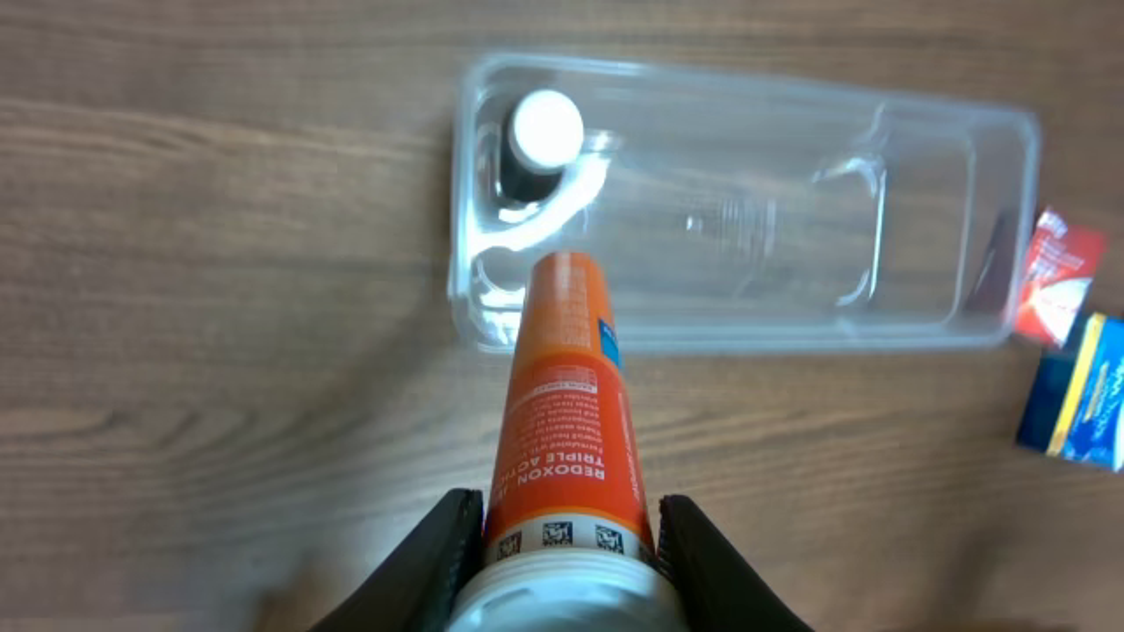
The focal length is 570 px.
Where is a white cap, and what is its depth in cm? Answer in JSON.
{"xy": [548, 130], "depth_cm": 23.4}
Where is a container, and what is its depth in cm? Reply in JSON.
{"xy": [798, 211], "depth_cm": 39.6}
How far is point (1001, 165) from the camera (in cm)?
43.4
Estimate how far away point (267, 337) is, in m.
0.324
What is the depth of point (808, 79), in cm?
38.6
